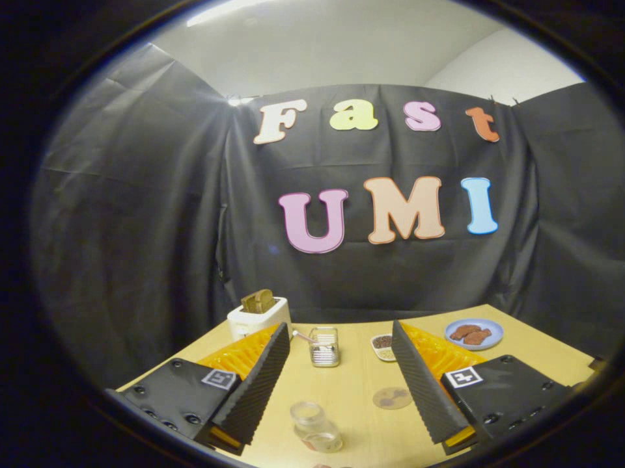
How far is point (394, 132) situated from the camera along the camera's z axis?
0.891 m

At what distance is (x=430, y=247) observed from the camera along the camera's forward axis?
811mm

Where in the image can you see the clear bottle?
(316,427)

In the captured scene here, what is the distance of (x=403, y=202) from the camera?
0.843 metres

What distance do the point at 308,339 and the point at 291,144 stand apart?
0.941m

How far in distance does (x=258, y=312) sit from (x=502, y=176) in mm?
1359

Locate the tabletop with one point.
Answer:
(355,403)

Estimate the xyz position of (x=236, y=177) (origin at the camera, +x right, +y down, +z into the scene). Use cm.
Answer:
(-38.7, -32.1, 98.1)

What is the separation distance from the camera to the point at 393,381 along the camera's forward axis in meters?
0.360

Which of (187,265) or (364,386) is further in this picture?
(187,265)

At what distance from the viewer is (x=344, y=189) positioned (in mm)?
890

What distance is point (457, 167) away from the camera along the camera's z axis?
835mm

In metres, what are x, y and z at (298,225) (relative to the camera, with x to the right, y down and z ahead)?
(-0.061, -0.040, 0.905)

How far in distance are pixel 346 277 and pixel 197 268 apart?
65.9 centimetres

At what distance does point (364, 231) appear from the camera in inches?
33.83

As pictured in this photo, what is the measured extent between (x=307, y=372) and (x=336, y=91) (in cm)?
145.1

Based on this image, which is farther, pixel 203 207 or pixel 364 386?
pixel 203 207

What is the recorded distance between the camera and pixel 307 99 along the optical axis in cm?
98.3

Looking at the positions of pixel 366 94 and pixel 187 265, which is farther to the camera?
pixel 366 94
